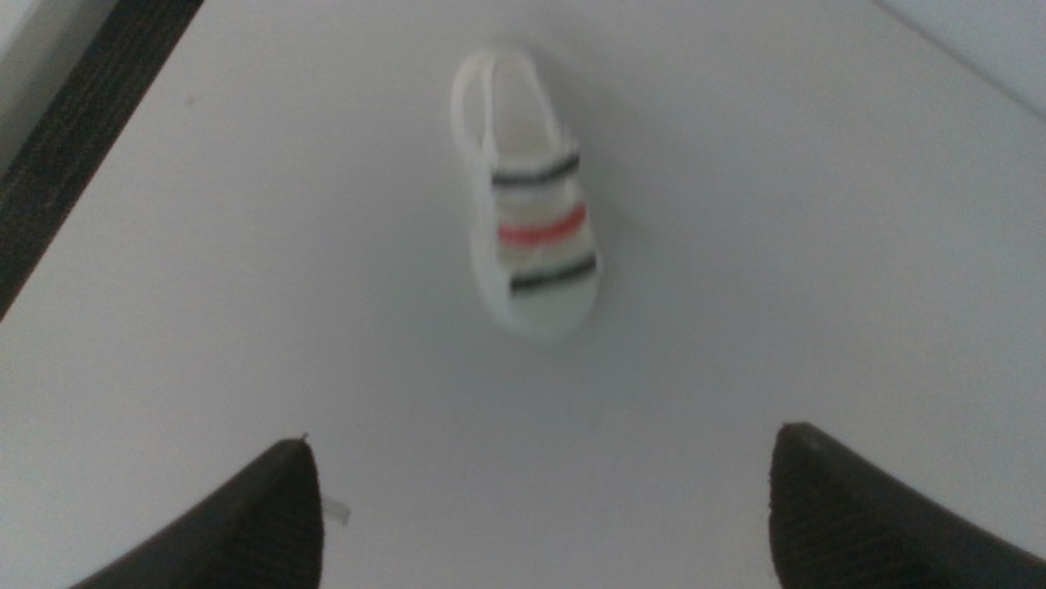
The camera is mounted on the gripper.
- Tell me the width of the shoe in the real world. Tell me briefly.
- About 5.2 cm across.
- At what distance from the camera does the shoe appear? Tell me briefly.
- Roughly 33.7 cm from the viewpoint.
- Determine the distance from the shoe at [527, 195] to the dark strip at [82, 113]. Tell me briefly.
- Best guess: 19.8 cm.
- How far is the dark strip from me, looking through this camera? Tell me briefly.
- It's 32.5 cm away.
